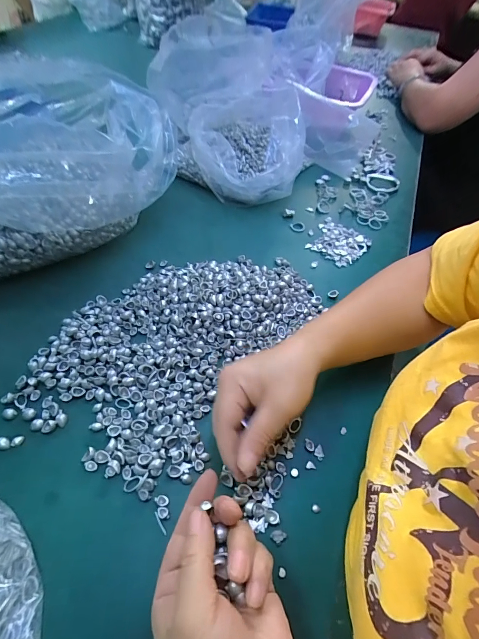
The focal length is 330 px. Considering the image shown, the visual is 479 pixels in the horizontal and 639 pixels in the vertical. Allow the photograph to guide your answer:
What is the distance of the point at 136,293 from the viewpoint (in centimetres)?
40.8

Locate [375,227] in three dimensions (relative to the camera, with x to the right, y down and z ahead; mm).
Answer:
(213, -144, 523)

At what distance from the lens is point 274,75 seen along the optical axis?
1.998 ft

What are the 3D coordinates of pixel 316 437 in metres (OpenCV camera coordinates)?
(0.073, 0.112, 0.316)

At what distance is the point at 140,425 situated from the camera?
305 mm

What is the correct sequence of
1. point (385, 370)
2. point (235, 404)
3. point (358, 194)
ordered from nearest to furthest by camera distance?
point (235, 404)
point (385, 370)
point (358, 194)

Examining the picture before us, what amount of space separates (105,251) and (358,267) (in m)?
0.35

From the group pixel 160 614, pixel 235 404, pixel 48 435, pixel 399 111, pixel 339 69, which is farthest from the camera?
pixel 399 111

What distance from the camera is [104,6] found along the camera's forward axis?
1086 mm

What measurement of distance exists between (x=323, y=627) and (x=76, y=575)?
178 mm

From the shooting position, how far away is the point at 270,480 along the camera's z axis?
0.29m

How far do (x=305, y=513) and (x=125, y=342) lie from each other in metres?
0.24

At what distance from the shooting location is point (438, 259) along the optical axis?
30.4cm

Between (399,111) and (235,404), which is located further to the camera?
(399,111)

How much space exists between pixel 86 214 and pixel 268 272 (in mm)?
234

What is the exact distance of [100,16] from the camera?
1.13 metres

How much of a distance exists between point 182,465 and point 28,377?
178 mm

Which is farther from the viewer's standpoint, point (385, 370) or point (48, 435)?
point (385, 370)

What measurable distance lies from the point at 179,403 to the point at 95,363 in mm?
99

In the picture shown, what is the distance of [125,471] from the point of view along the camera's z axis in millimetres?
283

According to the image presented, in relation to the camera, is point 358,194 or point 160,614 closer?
point 160,614

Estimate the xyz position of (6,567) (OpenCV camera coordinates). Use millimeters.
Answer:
(-161, 171, 230)

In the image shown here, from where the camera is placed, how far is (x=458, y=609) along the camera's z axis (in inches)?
5.35
